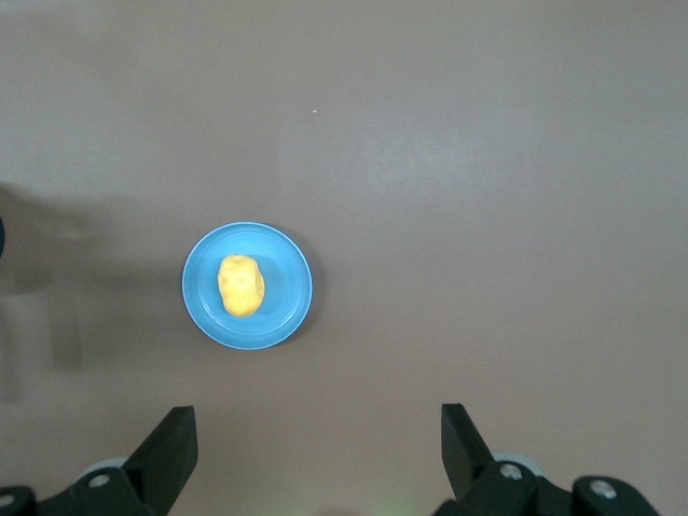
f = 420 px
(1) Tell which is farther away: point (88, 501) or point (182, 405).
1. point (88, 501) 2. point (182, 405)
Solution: 2. point (182, 405)
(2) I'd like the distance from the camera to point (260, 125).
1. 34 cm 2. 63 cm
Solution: 2. 63 cm
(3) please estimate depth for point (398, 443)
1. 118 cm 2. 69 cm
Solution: 2. 69 cm
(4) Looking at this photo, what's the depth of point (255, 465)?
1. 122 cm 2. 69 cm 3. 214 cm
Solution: 2. 69 cm
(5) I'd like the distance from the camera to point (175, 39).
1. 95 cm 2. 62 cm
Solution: 2. 62 cm
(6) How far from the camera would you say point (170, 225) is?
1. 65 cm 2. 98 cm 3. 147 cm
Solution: 1. 65 cm
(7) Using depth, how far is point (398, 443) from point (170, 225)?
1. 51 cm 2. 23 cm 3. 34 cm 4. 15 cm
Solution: 1. 51 cm
